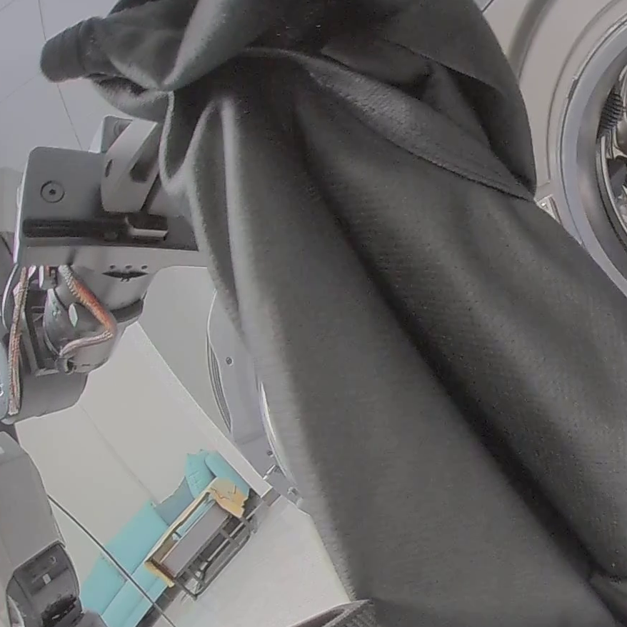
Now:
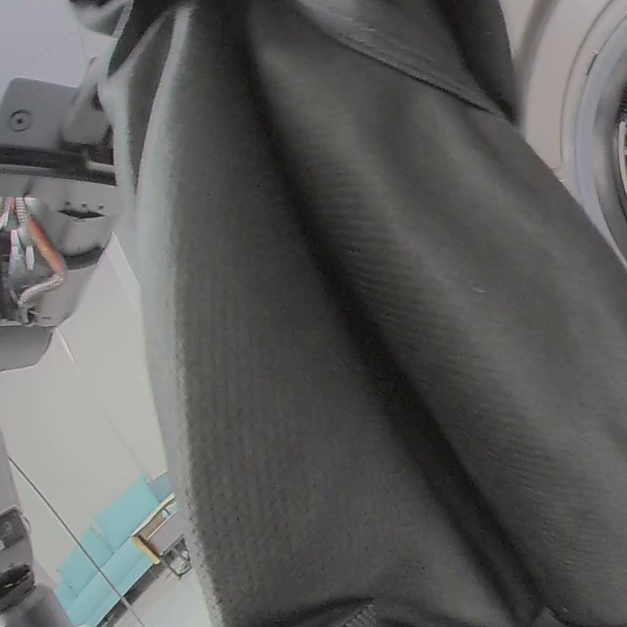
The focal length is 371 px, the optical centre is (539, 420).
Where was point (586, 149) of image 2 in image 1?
[573, 171]
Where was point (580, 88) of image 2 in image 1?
[562, 110]
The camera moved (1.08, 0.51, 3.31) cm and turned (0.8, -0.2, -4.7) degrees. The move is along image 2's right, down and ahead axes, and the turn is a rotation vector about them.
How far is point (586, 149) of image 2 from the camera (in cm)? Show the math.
Same point in image 1: (573, 171)
Lens distortion: too large to triangulate
Depth ~ 28.6 cm
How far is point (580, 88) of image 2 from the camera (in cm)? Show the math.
Same point in image 1: (562, 110)
Lens distortion: too large to triangulate
Depth ~ 24.9 cm
